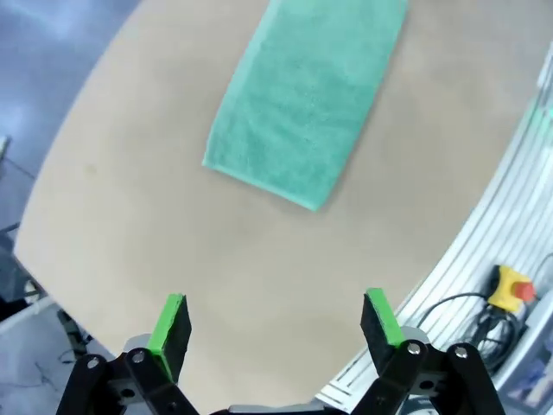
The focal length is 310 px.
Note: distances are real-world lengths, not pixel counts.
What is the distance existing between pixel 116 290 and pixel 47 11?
1.95 metres

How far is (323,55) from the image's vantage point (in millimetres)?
383

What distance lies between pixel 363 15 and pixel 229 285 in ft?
1.42

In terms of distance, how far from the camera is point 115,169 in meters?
0.42

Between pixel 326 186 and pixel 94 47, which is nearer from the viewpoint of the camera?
pixel 326 186

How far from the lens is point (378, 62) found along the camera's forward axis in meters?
0.38

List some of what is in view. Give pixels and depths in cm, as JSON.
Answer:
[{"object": "towel", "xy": [302, 95], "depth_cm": 39.3}, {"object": "yellow-red button box", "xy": [509, 289], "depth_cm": 48.5}]

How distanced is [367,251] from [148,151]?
0.34m

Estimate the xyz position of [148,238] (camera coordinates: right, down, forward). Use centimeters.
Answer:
(-18.6, 3.7, 43.0)

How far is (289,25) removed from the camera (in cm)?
38.0

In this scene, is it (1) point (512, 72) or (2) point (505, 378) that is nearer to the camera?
(1) point (512, 72)

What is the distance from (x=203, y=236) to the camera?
1.395ft

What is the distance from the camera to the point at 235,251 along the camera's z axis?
42.5cm

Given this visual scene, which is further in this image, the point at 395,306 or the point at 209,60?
the point at 395,306

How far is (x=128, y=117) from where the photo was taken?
0.41 meters

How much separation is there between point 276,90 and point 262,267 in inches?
9.44

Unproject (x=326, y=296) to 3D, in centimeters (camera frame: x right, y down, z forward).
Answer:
(7.0, 11.7, 42.6)

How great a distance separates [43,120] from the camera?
131.7cm
